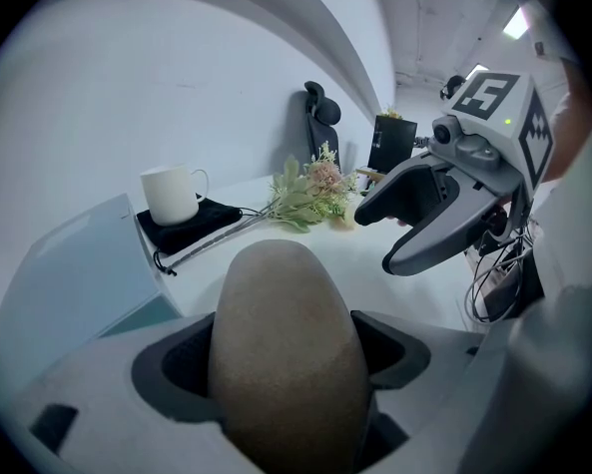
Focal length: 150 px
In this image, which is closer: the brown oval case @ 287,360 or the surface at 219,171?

the brown oval case @ 287,360

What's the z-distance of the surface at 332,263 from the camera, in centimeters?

18.4 cm

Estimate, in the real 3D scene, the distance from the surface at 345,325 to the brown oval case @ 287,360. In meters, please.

0.037 m

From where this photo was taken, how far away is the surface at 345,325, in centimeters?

7.2 cm

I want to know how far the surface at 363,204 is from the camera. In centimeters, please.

16.4 cm

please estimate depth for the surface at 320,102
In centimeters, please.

51.0 cm

